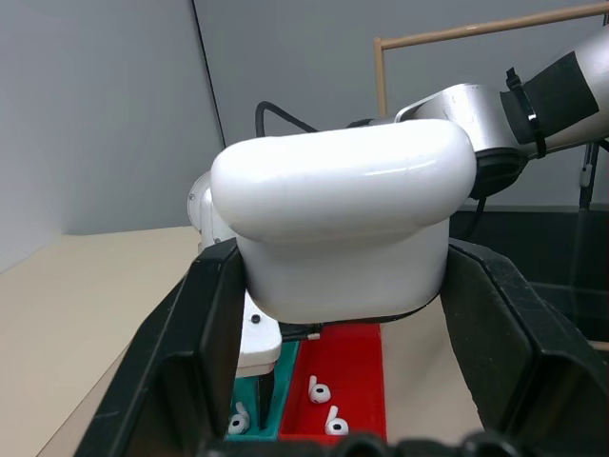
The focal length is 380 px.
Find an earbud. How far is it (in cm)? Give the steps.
Location: (337, 426)
Opposite edges: (336, 407), (336, 434)
Size in the image = 434 − 407 = 27 px
Actual size ≈ 2.0 cm
Depth = focal length × actual size / size in the image = 380 × 2.0 / 27 = 28.1 cm
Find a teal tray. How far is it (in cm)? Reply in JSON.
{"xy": [244, 390], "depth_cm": 28.9}
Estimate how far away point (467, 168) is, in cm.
7.2
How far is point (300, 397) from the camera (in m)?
0.29
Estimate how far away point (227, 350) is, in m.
0.08
